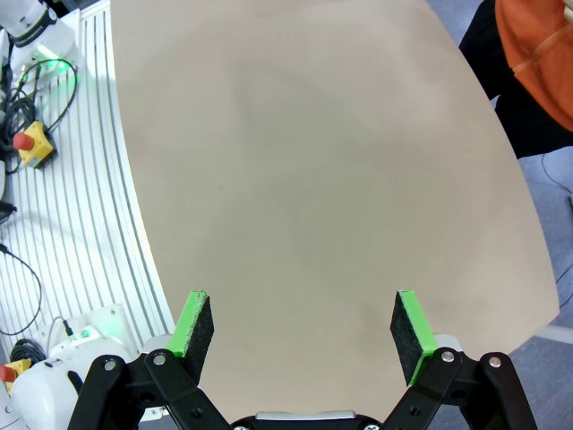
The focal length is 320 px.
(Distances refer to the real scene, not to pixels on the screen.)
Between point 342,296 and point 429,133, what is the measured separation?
27.6 centimetres

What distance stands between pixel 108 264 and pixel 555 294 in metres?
0.831

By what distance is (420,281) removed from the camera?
1.396 ft

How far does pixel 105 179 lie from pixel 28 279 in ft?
1.007

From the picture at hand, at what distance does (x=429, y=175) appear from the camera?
446 mm

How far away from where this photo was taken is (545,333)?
125.6 centimetres

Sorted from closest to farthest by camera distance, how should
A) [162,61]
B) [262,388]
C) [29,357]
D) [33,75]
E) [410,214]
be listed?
[262,388] < [410,214] < [162,61] < [29,357] < [33,75]

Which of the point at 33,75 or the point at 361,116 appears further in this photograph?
the point at 33,75

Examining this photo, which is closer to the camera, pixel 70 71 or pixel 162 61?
pixel 162 61

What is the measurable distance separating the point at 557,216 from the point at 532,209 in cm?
136.5

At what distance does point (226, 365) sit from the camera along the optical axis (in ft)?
1.343

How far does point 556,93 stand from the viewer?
0.420 meters

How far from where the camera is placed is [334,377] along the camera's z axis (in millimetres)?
407

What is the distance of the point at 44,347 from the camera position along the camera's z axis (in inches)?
21.47

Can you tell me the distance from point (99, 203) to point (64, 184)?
0.378 feet

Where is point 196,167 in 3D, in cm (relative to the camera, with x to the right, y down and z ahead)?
(-12.7, -7.8, 44.7)

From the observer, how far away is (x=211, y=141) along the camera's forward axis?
45.3cm

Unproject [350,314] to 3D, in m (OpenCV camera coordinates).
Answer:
(0.085, 0.123, 0.419)

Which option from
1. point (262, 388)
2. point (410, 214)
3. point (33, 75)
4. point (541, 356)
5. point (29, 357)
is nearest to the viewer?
point (262, 388)

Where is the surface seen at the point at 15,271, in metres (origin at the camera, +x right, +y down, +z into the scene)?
(-0.635, 0.117, 0.571)

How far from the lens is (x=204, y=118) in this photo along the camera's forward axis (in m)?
0.458

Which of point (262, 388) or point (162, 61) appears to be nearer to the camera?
point (262, 388)

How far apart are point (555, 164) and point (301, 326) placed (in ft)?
5.975
